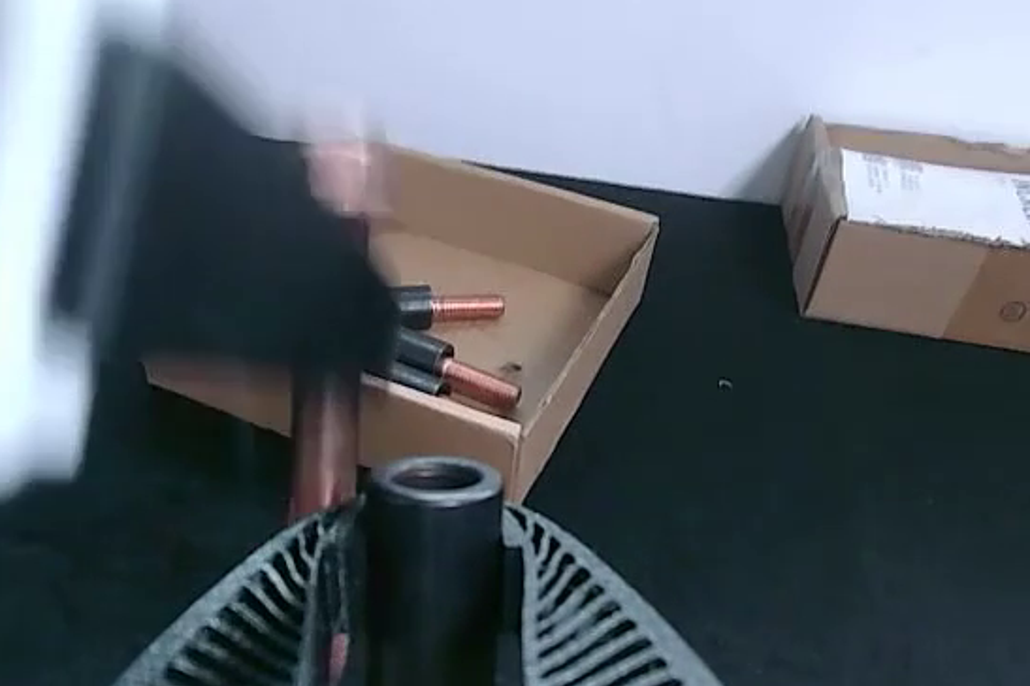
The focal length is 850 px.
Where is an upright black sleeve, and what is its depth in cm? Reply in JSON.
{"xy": [428, 598], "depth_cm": 12.3}
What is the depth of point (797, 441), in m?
0.33
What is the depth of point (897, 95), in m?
0.43
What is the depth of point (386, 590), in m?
0.12
